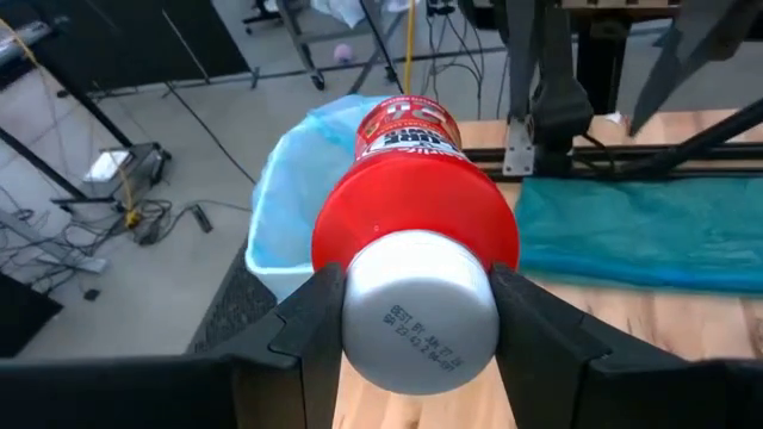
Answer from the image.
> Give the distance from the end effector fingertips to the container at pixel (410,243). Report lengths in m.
0.021
